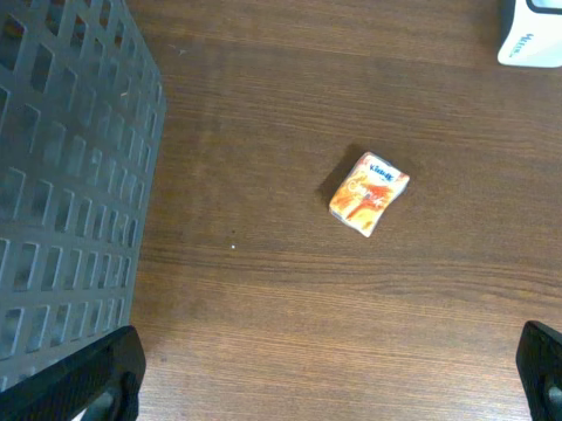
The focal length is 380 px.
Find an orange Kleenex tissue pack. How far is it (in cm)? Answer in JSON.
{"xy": [375, 183], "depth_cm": 39.9}
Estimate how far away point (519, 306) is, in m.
0.40
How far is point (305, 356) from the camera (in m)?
0.39
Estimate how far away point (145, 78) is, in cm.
36.5
